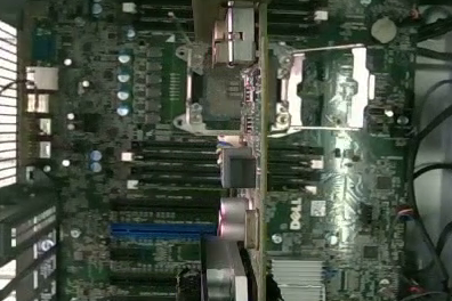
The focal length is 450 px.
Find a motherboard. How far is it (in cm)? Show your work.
Location: (135, 130)
Opposite edges: (29, 151), (403, 159)
Size in the image = √((403 − 29)² + (159 − 151)²) = 374 px
Actual size ≈ 29.8 cm
Distance = focal length × actual size / size in the image = 450 × 29.8 / 374 = 35.9 cm
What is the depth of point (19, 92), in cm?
32.6
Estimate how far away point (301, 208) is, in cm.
36.7
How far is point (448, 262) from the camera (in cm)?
36.6
